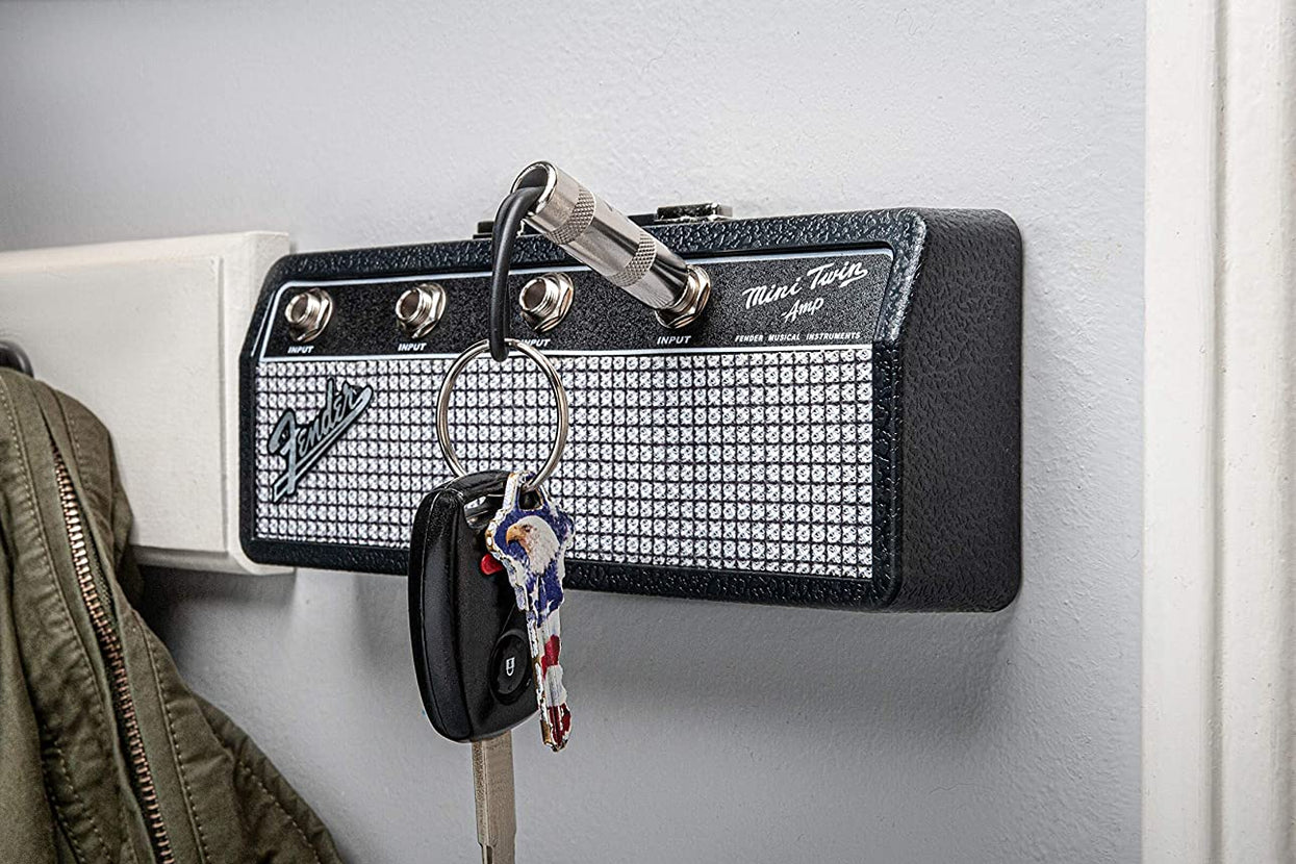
range to the metal key at pixel column 535, row 587 (cm)	42.4
measured depth of the fender mini amp key holder (cm)	44.6
pixel column 84, row 271 depth value (cm)	57.7
the fender mini amp key holder at pixel column 667, row 406 ↔ the metal key at pixel column 535, row 587 distance (cm)	5.1
real distance pixel column 1291, row 208 to the black car key fob at pixel column 466, row 617 (cm)	18.1
camera-to-black car key fob distance (cm)	41.8
